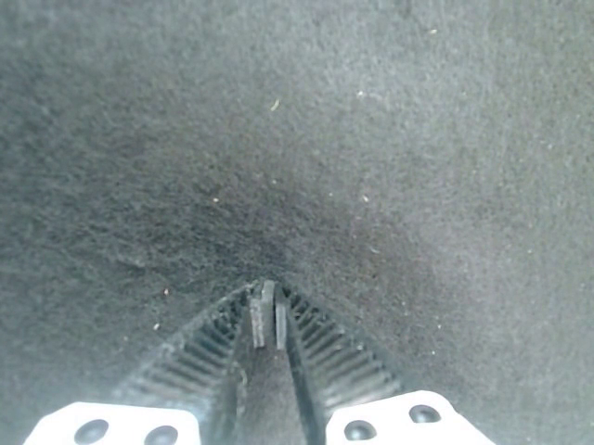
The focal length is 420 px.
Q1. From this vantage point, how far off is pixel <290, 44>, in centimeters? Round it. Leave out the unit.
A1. 12

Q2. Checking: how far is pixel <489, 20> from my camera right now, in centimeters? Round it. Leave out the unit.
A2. 12

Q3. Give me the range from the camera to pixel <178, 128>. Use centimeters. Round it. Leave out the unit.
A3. 12

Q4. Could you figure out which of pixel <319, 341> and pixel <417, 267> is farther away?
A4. pixel <417, 267>

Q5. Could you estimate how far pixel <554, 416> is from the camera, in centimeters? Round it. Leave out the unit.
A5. 16

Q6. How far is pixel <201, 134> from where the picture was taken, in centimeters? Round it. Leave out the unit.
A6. 12

